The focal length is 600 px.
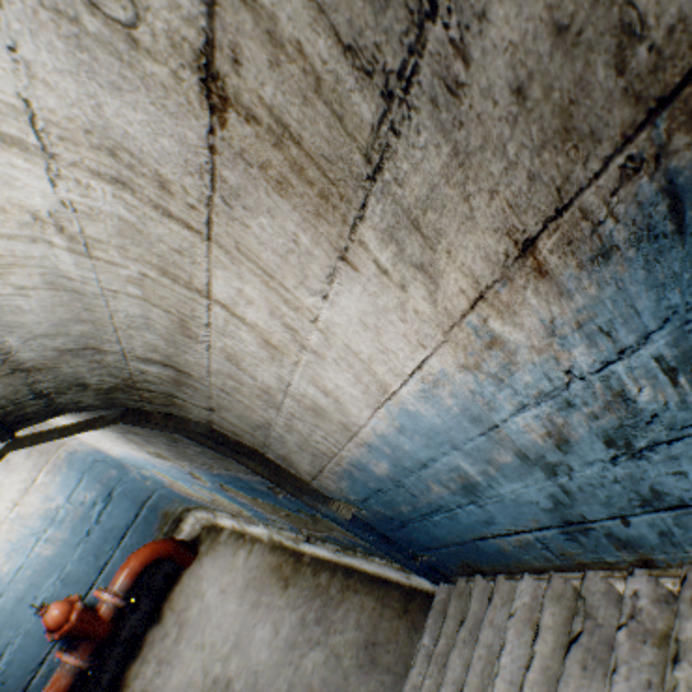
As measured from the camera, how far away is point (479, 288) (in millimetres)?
1068

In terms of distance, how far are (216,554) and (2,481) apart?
6.25 ft

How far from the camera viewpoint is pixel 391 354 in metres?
1.47

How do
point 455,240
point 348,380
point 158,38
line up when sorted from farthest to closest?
point 348,380, point 455,240, point 158,38

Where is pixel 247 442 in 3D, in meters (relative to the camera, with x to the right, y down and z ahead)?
(-0.44, 0.45, 3.00)

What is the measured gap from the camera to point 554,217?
830mm

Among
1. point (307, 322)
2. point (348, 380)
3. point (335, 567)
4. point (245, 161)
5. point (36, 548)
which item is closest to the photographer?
point (245, 161)

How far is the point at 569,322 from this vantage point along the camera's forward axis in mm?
1028

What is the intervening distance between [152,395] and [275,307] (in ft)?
4.06

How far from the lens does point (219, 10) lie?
2.58 ft

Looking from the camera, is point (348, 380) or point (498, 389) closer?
point (498, 389)

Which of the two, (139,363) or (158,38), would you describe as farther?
(139,363)

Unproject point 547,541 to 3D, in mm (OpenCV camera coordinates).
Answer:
(805, 770, 2309)

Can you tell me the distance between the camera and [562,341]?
3.57 feet

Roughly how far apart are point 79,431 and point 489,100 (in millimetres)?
2261

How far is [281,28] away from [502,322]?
64 centimetres

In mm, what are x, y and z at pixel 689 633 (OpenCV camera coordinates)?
(1056, 881, 1734)

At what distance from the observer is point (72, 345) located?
1987mm

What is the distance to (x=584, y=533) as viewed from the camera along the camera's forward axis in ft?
6.66

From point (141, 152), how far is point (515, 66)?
71 centimetres

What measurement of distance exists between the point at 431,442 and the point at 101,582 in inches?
204

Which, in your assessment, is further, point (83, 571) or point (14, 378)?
point (83, 571)

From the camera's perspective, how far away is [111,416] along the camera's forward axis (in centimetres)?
262
